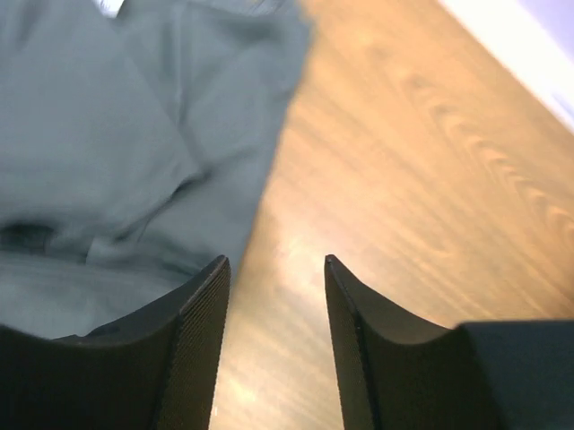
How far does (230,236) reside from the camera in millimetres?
229

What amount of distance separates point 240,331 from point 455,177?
7.34 inches

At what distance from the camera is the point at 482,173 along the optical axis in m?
0.258

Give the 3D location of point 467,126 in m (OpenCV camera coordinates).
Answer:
(0.129, -0.066, 0.254)

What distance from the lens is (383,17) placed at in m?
0.240

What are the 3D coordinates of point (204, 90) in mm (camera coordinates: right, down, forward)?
(-55, -81, 224)

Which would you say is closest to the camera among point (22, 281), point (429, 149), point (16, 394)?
point (16, 394)

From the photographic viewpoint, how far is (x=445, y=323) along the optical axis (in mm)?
259

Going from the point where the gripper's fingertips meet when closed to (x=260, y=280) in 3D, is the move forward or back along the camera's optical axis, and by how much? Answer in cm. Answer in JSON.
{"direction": "forward", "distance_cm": 8.7}

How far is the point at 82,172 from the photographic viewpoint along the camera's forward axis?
0.216 meters

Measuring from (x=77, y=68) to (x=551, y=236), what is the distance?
1.157 ft

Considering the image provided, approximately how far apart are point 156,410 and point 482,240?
25.6cm

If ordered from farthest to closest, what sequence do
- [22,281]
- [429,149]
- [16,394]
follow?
[429,149] → [22,281] → [16,394]

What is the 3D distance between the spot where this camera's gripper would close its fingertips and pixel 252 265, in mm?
88

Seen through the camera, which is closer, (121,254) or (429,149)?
(121,254)

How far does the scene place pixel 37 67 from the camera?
20.9cm

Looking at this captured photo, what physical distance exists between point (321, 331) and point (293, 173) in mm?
110

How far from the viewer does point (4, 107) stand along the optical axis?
0.681 feet

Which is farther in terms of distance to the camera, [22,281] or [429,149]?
[429,149]

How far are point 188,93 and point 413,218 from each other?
174 mm

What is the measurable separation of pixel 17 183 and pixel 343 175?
20.3 centimetres

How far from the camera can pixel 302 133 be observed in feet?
0.773

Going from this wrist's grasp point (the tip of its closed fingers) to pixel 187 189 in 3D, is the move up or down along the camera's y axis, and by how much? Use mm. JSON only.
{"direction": "up", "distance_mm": 37}

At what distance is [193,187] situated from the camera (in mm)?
226

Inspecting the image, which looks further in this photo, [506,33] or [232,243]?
[506,33]

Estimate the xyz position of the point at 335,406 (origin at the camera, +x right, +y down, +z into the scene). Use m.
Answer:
(0.033, 0.135, 0.248)

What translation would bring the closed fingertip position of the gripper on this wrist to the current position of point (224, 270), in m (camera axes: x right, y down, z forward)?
(-0.019, 0.001, -0.012)
